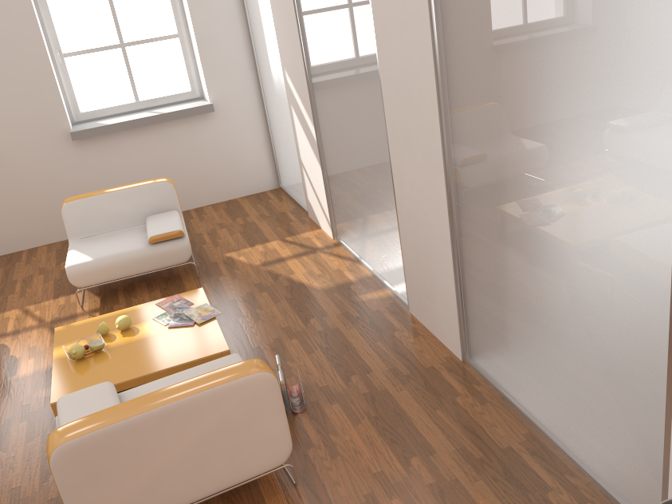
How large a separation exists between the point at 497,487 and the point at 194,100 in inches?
214

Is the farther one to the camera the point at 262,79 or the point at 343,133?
the point at 262,79

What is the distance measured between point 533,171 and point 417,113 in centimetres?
101

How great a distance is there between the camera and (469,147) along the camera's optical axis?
10.5 feet

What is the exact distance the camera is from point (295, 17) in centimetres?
524

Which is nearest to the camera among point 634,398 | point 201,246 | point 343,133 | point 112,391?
point 634,398

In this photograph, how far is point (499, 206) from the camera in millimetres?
3066

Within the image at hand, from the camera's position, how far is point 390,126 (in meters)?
4.00

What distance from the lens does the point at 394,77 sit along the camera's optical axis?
12.3 feet

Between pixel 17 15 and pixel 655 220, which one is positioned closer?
pixel 655 220

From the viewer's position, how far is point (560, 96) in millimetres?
2449

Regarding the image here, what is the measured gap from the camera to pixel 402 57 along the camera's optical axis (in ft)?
11.8

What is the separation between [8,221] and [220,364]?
413 cm

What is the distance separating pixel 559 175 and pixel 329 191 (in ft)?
10.6

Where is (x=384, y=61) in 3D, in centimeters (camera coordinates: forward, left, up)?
(383, -26, 103)

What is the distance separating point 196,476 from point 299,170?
3967 mm

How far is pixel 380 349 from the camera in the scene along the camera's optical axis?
4140 millimetres

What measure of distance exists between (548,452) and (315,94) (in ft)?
10.7

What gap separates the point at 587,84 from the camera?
7.51ft

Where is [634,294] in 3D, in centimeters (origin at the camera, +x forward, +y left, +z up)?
(233, -100, -14)

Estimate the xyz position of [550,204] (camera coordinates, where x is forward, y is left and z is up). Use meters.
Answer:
(2.68, -0.82, 0.18)

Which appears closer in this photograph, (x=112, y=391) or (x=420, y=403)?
(x=112, y=391)

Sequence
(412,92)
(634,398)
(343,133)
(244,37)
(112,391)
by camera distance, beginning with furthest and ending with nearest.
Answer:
(244,37), (343,133), (412,92), (112,391), (634,398)
